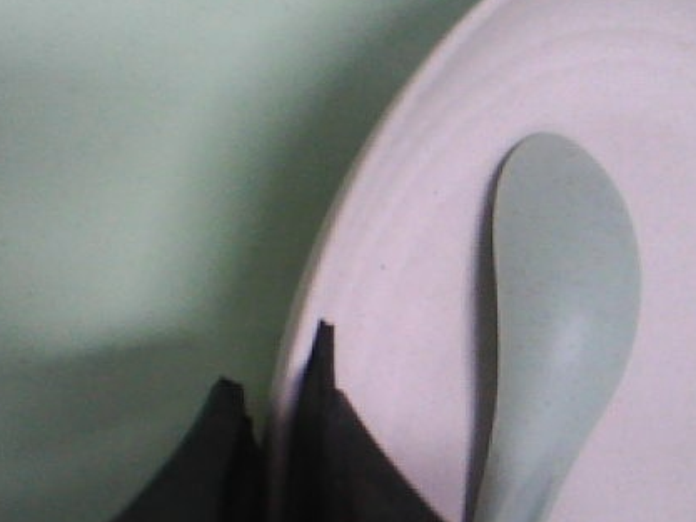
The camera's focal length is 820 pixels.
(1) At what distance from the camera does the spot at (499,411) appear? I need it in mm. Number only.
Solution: 175
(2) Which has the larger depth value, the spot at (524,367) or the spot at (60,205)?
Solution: spot at (524,367)
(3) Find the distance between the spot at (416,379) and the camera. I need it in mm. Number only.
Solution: 164
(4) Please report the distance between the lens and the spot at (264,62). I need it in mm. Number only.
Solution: 169
